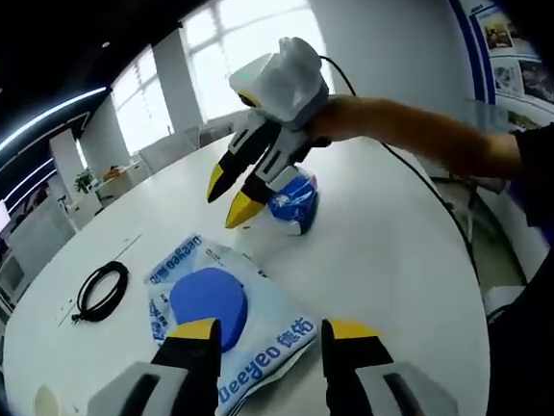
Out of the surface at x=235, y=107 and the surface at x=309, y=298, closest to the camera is the surface at x=309, y=298.
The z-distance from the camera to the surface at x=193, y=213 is 15.5 inches.
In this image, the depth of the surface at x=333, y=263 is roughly 8.2 inches.
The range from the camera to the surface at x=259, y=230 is 11.5 inches.
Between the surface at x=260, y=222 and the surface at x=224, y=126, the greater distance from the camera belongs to the surface at x=224, y=126.
